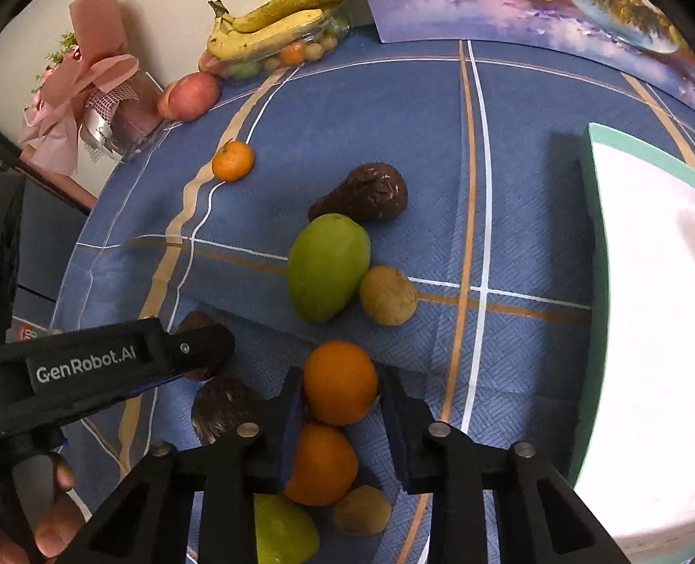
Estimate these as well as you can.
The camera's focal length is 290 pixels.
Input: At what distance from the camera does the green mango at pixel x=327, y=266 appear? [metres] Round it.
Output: 0.12
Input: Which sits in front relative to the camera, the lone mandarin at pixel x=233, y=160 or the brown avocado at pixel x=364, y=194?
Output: brown avocado
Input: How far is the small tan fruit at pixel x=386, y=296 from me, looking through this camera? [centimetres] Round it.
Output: 12
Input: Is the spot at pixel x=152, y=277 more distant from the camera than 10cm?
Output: yes
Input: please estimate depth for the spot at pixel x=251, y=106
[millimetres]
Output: 262
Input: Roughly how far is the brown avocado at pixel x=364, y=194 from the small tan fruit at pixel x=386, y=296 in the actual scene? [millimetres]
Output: 52
